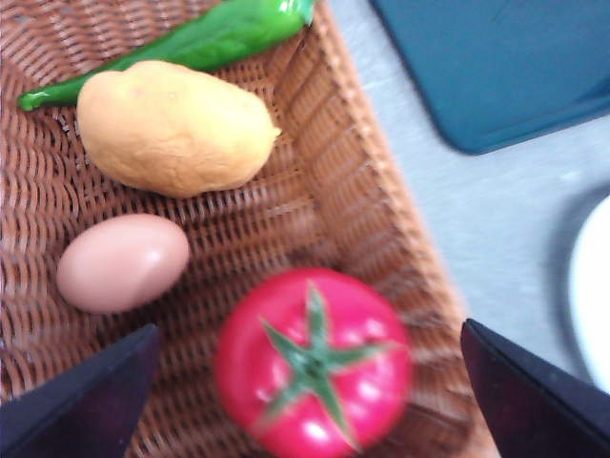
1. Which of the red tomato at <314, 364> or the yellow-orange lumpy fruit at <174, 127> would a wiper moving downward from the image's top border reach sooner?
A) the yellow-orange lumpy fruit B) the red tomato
A)
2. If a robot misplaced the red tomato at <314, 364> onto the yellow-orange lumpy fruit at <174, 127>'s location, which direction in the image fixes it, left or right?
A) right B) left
A)
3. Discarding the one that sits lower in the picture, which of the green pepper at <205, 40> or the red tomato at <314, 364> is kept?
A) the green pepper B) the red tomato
A)
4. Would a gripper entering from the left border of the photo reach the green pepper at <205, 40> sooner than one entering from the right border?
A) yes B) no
A)
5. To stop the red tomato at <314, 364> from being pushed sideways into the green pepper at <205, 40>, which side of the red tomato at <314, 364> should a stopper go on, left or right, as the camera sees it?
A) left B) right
A)
